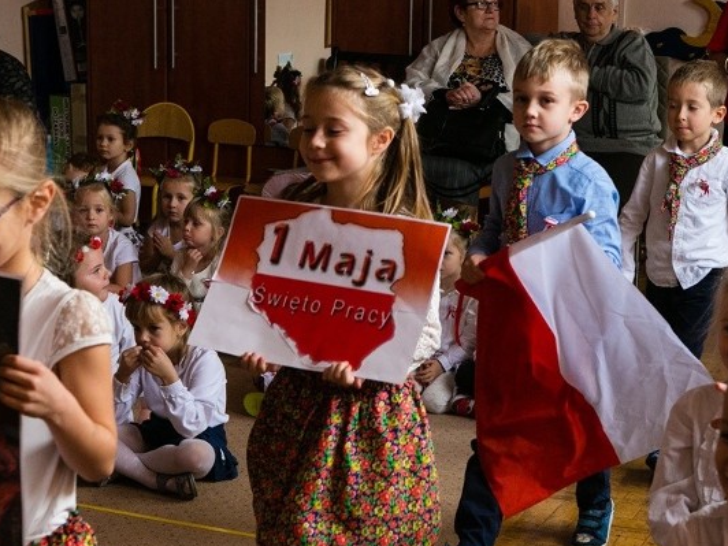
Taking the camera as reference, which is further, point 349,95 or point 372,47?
point 372,47

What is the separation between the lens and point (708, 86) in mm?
4083

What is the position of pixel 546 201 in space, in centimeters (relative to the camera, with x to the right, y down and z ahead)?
(45, -17, 337)

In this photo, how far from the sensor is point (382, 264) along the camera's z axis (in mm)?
2576

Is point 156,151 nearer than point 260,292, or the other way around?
point 260,292

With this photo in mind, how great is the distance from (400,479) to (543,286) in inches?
19.1

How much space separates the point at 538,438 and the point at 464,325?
215 centimetres

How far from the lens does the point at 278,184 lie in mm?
5911

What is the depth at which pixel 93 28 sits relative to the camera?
8.36 meters

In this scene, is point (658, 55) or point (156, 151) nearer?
point (658, 55)

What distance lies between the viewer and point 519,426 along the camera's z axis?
2.88 meters

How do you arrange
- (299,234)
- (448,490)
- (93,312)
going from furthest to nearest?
(448,490) > (299,234) > (93,312)

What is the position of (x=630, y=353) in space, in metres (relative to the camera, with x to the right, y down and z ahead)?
(0.52, 0.16, 2.71)

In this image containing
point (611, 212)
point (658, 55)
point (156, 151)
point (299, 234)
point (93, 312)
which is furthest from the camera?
point (156, 151)

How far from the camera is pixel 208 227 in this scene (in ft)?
18.2

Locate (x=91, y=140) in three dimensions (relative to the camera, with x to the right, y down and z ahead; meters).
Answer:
(-1.65, -0.80, 8.49)

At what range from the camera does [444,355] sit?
16.1 feet

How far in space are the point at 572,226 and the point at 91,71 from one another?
6.11m

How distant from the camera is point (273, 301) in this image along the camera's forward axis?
264cm

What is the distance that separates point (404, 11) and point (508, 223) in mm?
4116

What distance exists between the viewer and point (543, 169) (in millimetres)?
3380

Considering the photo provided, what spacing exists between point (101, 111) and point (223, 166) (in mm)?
896

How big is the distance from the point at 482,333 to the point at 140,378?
162 centimetres
